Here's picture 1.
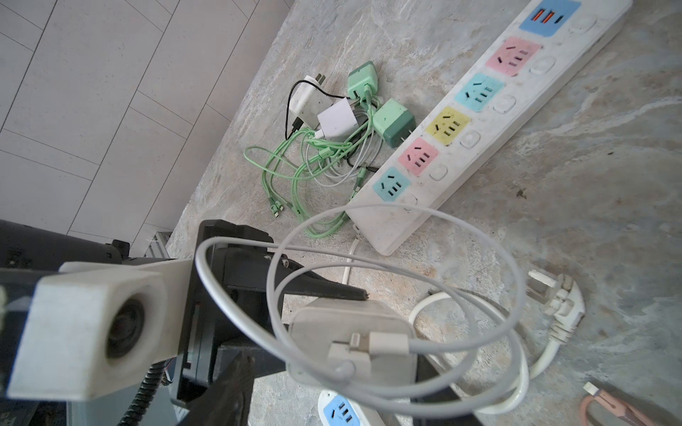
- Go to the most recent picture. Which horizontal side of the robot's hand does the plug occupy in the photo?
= right
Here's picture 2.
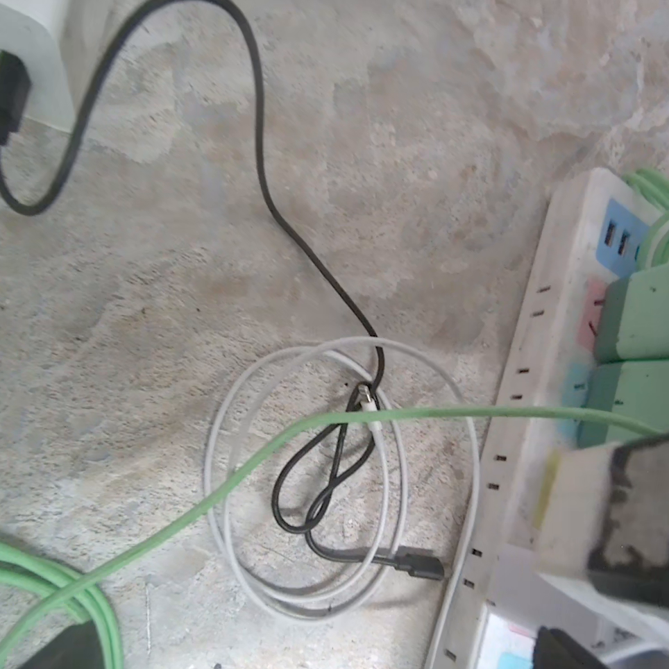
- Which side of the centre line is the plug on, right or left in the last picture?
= left
